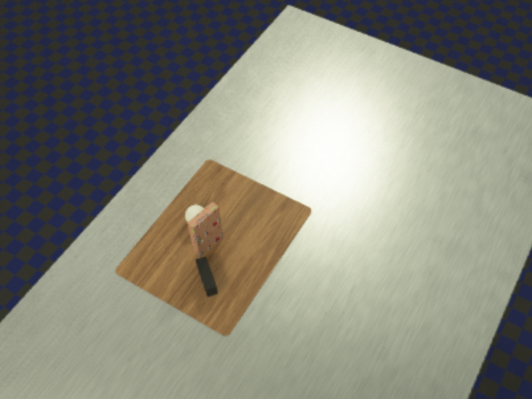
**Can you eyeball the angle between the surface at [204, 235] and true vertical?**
0°.

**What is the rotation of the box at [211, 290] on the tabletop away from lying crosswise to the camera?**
70°.

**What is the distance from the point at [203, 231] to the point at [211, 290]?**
111 mm.

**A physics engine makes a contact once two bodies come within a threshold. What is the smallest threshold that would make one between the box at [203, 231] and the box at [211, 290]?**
17 mm.

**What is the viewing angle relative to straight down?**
35°.

